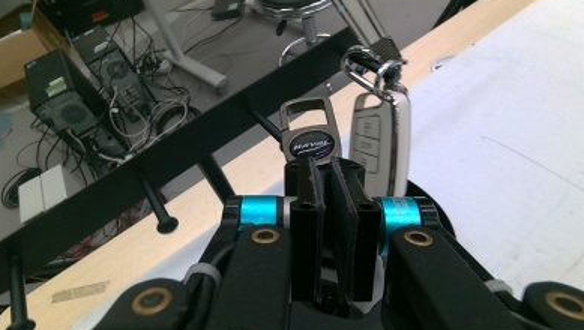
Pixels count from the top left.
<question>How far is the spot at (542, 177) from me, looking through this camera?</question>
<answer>about 0.316 m</answer>
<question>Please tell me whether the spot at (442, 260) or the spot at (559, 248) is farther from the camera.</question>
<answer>the spot at (559, 248)</answer>
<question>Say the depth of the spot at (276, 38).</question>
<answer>about 1.692 m</answer>
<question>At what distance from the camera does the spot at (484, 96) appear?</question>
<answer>about 0.394 m</answer>
